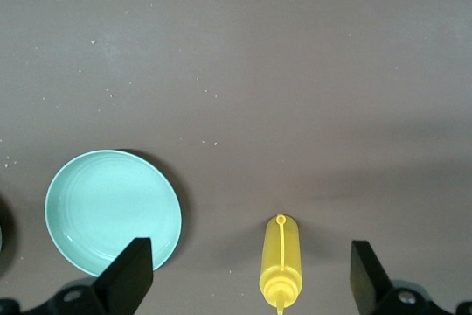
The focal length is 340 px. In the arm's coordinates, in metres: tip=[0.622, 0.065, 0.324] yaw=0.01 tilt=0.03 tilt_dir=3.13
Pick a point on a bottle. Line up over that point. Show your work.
Bottle: at (281, 262)
Going straight down, the gripper lands at: (275, 139)
Error right in the image ≈ 0.008 m
Error up in the image ≈ -0.123 m
Image right, in the arm's axes = (cos(yaw), sin(yaw)) = (cos(0.01), sin(0.01)) = (1.000, 0.010)
Image up, in the arm's axes = (-sin(yaw), cos(yaw)) = (-0.010, 1.000)
Move = error right · image right + error up · image up = 0.008 · (1.000, 0.010) + (-0.123) · (-0.010, 1.000) = (0.009, -0.123) m
Goal = tip + move = (0.622, 0.065) + (0.009, -0.123) = (0.631, -0.058) m
Distance to move = √(0.009² + (-0.123)²) = 0.123 m
Already lined up (within 0.02 m)? 0.123 ≥ 0.02, so no
